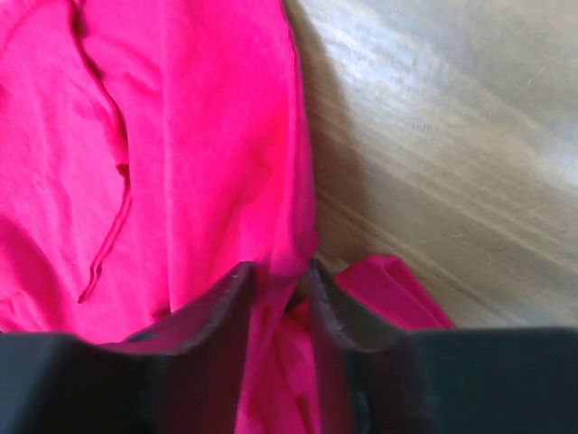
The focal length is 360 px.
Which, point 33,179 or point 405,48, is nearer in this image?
point 405,48

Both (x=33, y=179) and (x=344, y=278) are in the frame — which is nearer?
(x=344, y=278)

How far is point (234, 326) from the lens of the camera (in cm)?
8.6

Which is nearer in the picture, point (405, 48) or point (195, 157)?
point (405, 48)

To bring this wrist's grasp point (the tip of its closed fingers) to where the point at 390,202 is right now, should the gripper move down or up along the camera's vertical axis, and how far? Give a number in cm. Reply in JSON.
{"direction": "up", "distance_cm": 2.7}

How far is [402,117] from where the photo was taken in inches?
5.53

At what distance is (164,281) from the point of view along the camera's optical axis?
0.679 feet

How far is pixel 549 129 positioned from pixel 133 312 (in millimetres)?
269

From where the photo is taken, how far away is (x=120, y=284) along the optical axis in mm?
264

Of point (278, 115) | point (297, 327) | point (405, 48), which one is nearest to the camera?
point (405, 48)

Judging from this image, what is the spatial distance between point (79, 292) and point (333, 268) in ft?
0.747

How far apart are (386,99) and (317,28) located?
4.2 cm

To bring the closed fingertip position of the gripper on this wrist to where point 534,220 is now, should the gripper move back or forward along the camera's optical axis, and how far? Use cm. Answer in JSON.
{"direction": "back", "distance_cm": 2.3}

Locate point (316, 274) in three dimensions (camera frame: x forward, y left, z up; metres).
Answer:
(0.124, -0.009, -0.019)

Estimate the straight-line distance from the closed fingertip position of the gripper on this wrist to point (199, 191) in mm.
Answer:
47

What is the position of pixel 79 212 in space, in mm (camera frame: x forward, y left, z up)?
(260, 155, 5)

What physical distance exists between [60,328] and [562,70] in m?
0.380

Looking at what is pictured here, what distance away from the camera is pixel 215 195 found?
157 millimetres

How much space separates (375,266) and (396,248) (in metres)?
0.015

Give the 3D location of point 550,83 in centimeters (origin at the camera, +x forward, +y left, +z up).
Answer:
(11.5, -8.4, 4.4)

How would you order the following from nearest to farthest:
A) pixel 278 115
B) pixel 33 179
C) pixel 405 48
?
pixel 405 48 → pixel 278 115 → pixel 33 179

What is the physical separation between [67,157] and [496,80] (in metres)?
0.265

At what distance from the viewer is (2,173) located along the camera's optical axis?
11.74 inches

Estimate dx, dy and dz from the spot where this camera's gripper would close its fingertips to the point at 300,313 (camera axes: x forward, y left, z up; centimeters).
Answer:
(2.9, -1.0, -2.7)

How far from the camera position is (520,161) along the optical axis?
124mm

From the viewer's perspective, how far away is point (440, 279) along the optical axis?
0.148m

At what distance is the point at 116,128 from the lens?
0.214 meters
